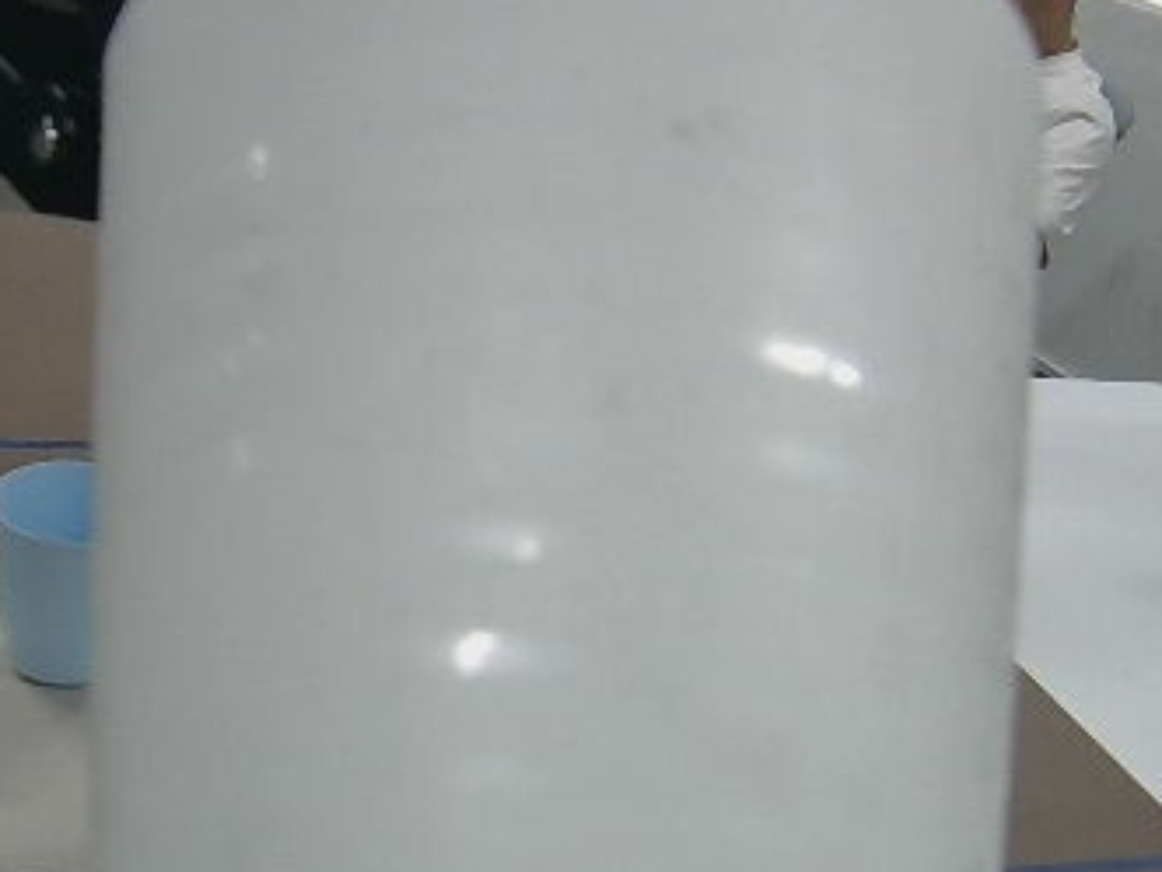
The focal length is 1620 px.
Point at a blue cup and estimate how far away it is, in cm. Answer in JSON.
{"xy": [47, 502], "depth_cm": 76.2}
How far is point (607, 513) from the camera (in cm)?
12.0
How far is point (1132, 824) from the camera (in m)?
0.782
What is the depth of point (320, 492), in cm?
12.5
